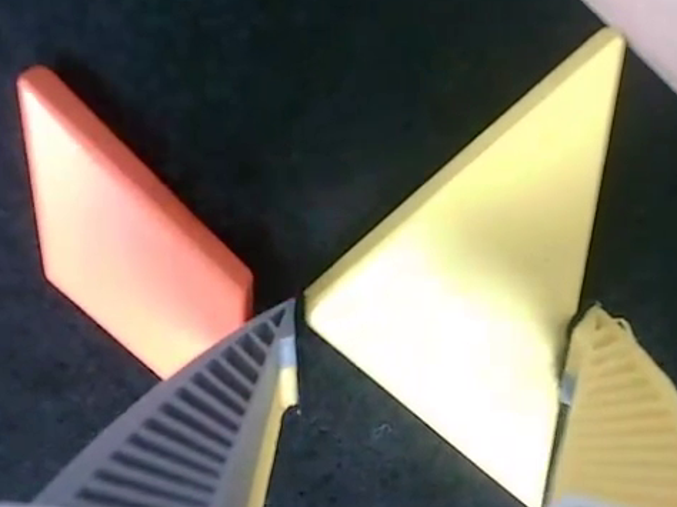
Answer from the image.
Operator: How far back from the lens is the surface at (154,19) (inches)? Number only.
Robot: 4.0
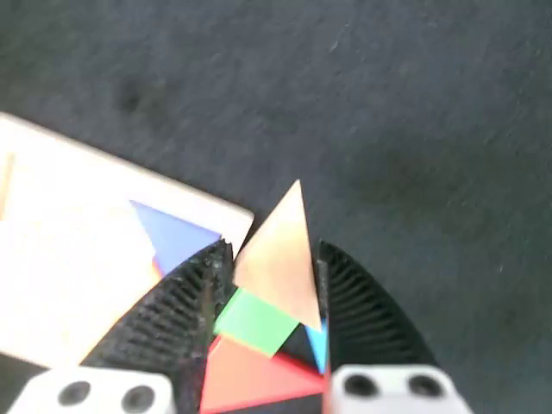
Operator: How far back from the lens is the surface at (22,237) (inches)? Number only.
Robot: 7.6
